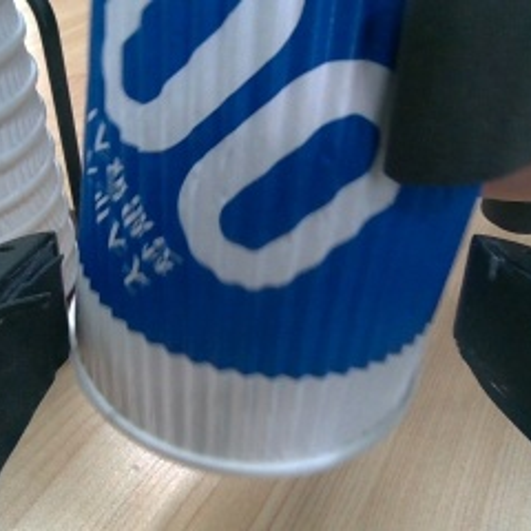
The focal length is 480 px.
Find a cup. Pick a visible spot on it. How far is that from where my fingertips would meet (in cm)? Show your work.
Where the fingertips would meet: pixel (275, 274), depth ≈ 11.2 cm
Cup: pixel (266, 257), depth ≈ 6.1 cm
Forward = object depth - fingertip depth = 6.1 - 11.2 = -5.1 cm
Right of the fingertips ≈ -0.6 cm
Down from the fingertips ≈ -0.3 cm
Distance = √(forward² + right² + down²) = √((-5.1)² + (-0.6)² + (-0.3)²) = 5.1 cm
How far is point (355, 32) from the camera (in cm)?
4.8
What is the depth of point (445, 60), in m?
0.044
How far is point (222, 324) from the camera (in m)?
0.069
